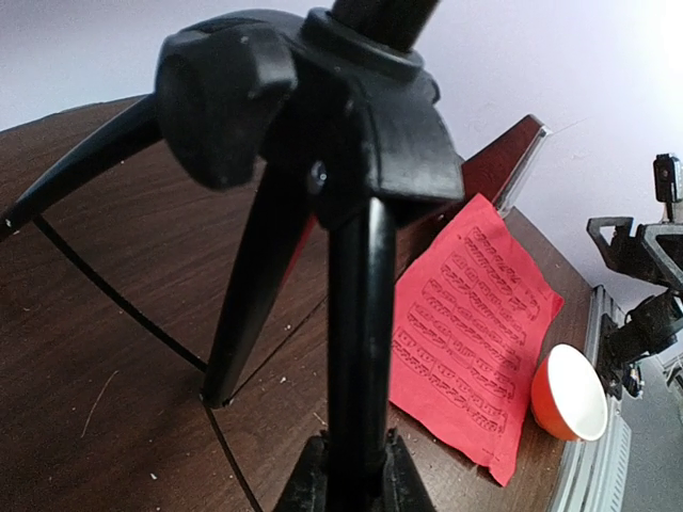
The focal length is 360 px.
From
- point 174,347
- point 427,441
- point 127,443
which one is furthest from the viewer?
point 427,441

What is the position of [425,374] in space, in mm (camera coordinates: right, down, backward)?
(68, 99, -315)

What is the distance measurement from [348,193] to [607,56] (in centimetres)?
75.4

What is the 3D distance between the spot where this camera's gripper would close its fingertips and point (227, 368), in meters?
0.09

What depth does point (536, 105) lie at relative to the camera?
2.029ft

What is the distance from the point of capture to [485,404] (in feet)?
1.08

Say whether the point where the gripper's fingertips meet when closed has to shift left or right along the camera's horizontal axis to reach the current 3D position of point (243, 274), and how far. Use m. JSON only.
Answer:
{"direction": "left", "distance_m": 0.037}

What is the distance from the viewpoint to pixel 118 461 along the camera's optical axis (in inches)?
6.78

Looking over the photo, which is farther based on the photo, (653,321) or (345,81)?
(653,321)

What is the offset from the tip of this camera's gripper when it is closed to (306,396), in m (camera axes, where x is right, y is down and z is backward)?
(-0.035, 0.047, -0.169)

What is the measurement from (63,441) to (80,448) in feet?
0.04

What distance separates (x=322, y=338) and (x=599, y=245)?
12.32 inches

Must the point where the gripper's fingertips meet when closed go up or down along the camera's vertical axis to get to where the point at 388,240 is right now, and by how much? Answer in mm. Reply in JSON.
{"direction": "up", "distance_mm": 57}

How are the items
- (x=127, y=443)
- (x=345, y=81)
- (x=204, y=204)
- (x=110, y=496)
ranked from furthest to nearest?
(x=204, y=204)
(x=127, y=443)
(x=110, y=496)
(x=345, y=81)

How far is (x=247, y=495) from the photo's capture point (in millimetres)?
197

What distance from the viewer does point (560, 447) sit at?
33.5 cm

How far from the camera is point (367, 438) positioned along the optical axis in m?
0.07

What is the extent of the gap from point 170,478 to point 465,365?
29.0cm

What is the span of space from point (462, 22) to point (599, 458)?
2.731 ft

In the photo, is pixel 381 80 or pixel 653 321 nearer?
pixel 381 80

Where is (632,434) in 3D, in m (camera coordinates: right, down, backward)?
(0.444, 0.265, -0.404)

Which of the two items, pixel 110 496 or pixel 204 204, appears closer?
pixel 110 496

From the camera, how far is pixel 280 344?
281 mm

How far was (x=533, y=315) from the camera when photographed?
0.43 metres

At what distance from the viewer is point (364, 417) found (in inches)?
2.68

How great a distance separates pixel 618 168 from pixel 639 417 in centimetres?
47.2

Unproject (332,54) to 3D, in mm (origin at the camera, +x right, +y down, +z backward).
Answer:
(-4, -43, -64)
